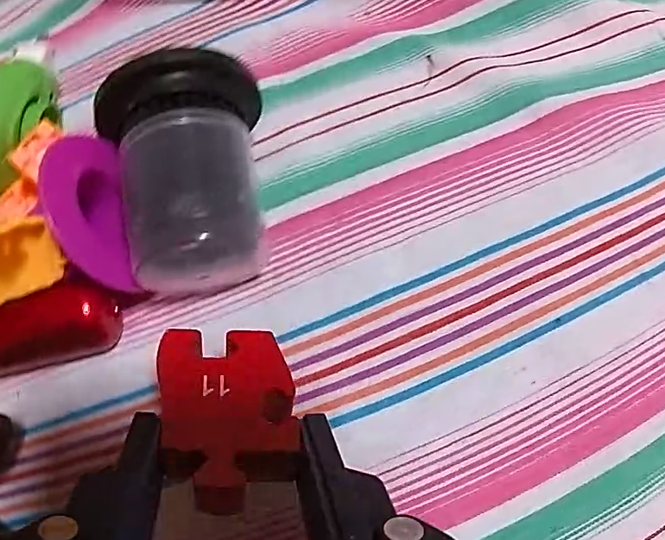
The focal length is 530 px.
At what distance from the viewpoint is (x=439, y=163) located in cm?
18.5

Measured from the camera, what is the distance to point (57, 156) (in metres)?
0.149

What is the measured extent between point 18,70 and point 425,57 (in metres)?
0.168

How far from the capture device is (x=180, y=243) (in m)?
0.147

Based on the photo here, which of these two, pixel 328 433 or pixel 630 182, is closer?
pixel 328 433

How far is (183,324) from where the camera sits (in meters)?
0.167

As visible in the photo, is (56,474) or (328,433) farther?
(56,474)

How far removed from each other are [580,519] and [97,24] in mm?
304

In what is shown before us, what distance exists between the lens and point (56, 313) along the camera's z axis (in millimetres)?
150

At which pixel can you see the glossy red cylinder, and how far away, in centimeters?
[28,341], 14.9 centimeters

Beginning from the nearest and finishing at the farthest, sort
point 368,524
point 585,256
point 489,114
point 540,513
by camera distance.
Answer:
point 368,524 < point 540,513 < point 585,256 < point 489,114

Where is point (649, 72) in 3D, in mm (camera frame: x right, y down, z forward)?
(148, -87, 197)

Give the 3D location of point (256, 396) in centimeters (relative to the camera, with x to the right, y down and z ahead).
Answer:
(-1.7, 2.9, 11.8)

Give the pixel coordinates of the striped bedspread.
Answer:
(533, 220)

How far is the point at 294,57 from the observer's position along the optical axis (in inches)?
8.52

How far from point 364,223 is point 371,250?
0.41 inches

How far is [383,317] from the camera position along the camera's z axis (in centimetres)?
16.2

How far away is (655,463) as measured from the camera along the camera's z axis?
0.133m

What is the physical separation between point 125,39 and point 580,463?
264 millimetres
